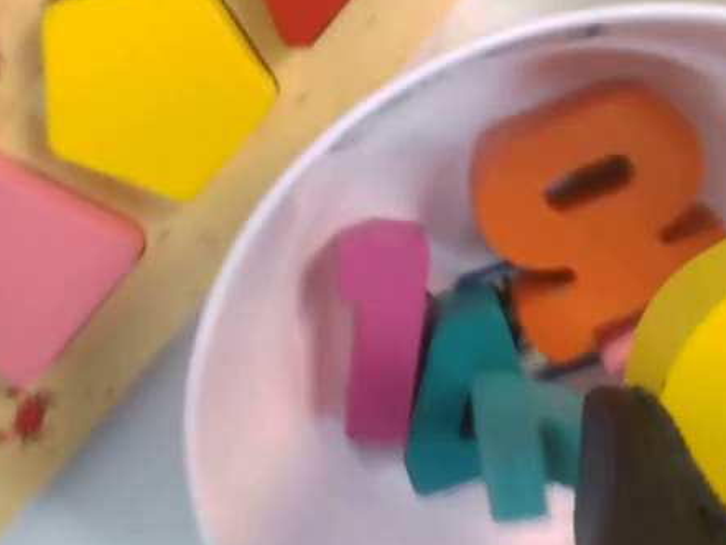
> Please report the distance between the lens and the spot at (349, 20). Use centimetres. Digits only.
15.7
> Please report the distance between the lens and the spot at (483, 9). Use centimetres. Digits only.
16.1
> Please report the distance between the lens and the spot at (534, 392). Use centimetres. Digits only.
16.3
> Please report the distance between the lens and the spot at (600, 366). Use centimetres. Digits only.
17.2
